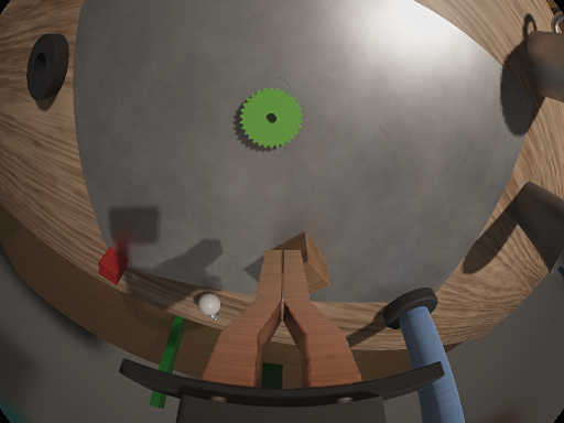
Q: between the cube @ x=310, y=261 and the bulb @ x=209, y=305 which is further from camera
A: bulb
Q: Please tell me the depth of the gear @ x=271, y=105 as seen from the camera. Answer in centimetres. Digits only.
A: 12.6
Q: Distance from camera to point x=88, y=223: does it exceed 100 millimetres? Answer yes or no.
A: Yes.
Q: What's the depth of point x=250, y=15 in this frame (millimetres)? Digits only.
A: 98
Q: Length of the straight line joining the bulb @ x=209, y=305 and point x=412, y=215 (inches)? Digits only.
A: 9.5
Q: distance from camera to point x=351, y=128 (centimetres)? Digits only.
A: 14.1
